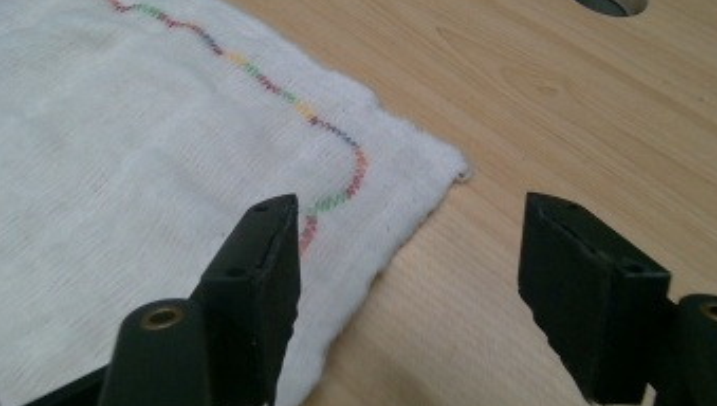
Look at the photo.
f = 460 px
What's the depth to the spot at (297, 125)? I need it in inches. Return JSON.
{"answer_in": 7.5}

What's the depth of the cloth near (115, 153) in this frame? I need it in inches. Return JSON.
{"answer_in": 7.0}

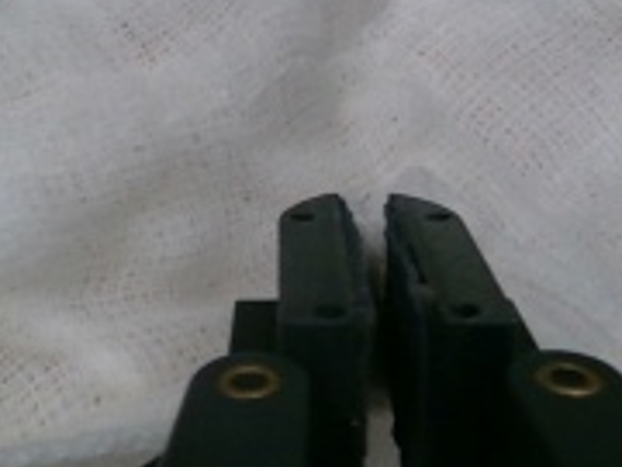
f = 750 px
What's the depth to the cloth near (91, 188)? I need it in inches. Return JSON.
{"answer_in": 4.5}

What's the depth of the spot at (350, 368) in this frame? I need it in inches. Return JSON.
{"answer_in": 3.0}

